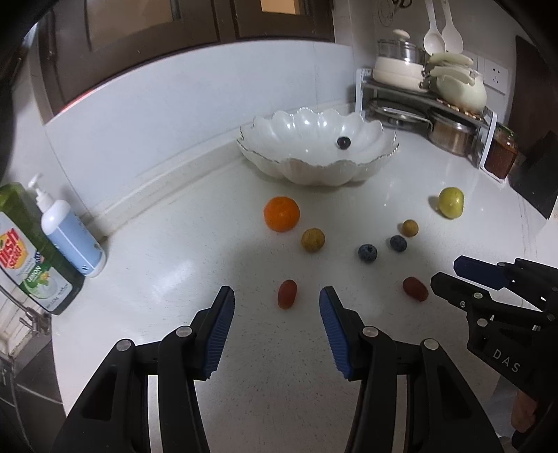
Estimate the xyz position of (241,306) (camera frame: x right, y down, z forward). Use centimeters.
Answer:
(-3.6, 7.1, 20.9)

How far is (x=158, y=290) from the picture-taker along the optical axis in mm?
228

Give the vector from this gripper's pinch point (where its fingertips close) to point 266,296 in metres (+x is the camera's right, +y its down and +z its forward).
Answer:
(-0.010, 0.026, 0.083)

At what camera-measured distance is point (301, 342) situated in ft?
0.584

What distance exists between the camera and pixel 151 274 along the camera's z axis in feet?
0.808

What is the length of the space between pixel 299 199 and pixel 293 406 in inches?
10.39

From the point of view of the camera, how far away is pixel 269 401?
0.466 feet

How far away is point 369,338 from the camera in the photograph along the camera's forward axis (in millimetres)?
70

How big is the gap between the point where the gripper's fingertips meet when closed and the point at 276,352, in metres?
0.081

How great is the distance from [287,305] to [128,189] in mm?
337

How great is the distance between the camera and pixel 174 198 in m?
0.357

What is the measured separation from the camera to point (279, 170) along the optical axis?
0.288 meters

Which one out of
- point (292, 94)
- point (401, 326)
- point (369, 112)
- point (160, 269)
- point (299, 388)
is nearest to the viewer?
point (299, 388)

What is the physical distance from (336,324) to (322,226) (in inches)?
7.71

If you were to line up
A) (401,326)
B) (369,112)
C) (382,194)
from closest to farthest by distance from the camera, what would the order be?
1. (401,326)
2. (382,194)
3. (369,112)

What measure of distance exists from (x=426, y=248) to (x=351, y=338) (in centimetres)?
22.6

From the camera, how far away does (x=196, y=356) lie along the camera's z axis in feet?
0.215

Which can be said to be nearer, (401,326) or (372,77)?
(401,326)

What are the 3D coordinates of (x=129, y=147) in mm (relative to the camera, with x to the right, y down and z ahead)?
(-248, -151, 277)

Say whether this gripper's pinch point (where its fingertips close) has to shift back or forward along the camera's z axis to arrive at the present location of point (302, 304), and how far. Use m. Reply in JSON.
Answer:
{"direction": "forward", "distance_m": 0.074}

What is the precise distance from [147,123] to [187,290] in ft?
0.922

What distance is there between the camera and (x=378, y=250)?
0.775 ft

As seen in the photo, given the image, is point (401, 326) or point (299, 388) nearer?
point (299, 388)

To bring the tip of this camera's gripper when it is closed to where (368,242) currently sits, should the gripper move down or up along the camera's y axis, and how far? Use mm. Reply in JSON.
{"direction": "up", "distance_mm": 28}

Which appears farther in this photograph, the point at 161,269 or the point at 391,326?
the point at 161,269

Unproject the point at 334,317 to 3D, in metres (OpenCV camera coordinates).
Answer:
(0.026, 0.036, 0.089)

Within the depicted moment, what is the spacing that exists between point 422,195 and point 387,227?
120mm
